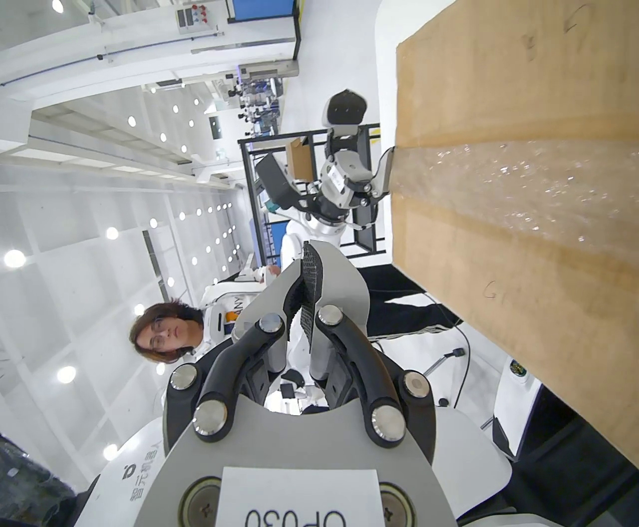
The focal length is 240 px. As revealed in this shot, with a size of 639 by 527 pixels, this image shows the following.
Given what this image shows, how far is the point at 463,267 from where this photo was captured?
0.193 metres

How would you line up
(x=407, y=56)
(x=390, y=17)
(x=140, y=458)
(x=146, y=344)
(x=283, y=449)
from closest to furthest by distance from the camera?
1. (x=283, y=449)
2. (x=407, y=56)
3. (x=140, y=458)
4. (x=390, y=17)
5. (x=146, y=344)

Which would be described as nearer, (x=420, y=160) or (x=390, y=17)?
(x=420, y=160)

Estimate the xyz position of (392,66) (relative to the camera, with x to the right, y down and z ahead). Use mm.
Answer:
(184, -400, 483)

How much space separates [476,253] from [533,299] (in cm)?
5.0

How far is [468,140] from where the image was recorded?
165 mm

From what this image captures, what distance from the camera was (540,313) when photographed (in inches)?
5.54

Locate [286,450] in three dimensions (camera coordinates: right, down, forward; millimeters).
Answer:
(-5, 49, 57)

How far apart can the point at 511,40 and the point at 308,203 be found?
0.273 m

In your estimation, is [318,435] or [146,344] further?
[146,344]

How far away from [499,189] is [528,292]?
0.071m

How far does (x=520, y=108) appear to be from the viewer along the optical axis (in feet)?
0.413

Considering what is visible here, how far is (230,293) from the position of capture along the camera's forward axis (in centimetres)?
89.1

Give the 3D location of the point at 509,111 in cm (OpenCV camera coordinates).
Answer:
(12.4, -8.7, 13.2)

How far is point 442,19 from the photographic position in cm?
15.9

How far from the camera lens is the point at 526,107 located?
123mm

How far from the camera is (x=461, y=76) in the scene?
158 mm

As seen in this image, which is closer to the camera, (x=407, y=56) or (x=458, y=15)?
(x=458, y=15)

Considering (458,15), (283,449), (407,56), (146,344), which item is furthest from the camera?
(146,344)

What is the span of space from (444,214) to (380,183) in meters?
0.097

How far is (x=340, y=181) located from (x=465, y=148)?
0.162 m

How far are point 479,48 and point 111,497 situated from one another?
0.573 meters

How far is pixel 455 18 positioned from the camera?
14.9cm
